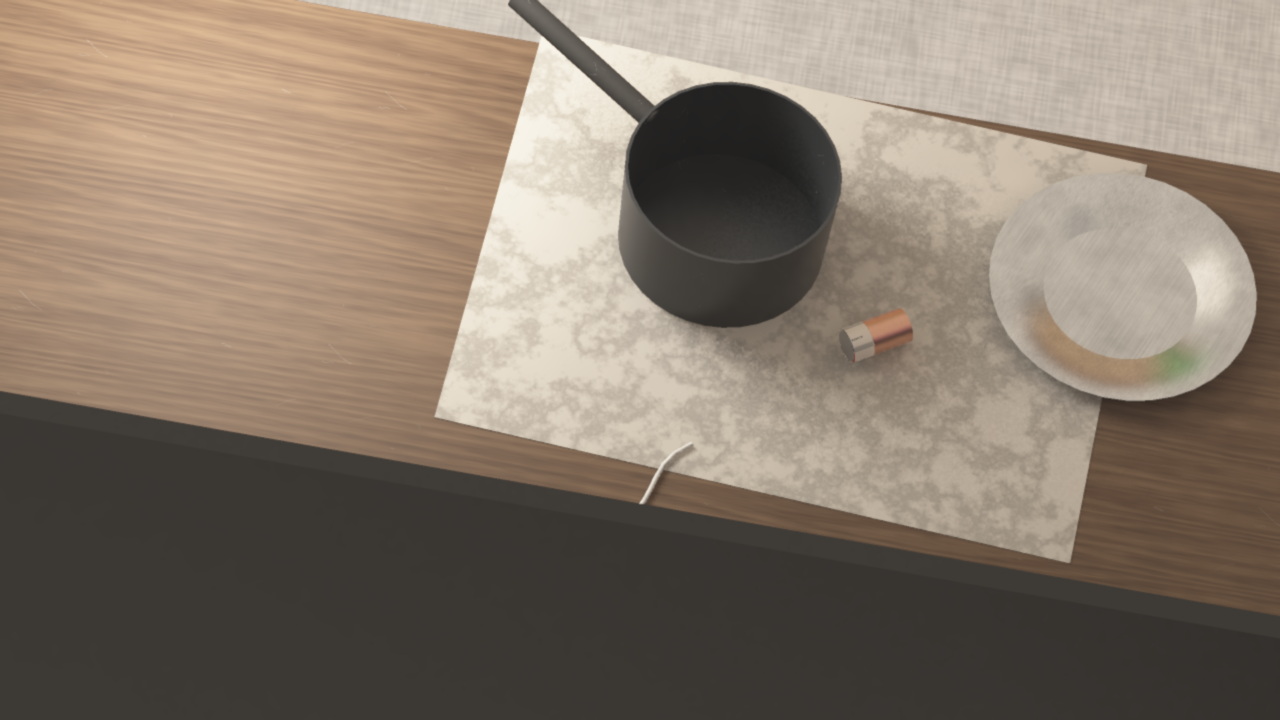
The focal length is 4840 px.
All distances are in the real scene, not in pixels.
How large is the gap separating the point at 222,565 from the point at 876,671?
538 millimetres

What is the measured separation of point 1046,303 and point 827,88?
38.15 inches

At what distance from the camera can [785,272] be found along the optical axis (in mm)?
4408

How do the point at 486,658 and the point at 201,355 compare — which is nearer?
the point at 486,658

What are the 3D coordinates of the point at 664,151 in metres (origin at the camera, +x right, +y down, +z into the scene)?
(0.023, -0.195, 4.528)

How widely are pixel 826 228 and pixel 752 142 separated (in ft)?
0.56

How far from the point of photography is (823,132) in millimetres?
4453

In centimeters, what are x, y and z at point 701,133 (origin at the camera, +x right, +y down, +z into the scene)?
(5.8, -21.2, 453.1)

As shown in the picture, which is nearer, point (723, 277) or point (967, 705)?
point (967, 705)

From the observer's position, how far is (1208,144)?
5431 millimetres

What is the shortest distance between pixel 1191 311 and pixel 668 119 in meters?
0.52

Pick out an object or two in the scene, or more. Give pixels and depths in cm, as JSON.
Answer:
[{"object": "pot", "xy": [715, 191], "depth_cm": 454.1}]

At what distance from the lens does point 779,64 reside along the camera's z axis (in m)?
5.44

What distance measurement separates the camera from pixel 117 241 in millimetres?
4461

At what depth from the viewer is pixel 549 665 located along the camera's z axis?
3.99m

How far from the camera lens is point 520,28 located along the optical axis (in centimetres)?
543.5

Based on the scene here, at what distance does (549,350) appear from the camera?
4438 millimetres
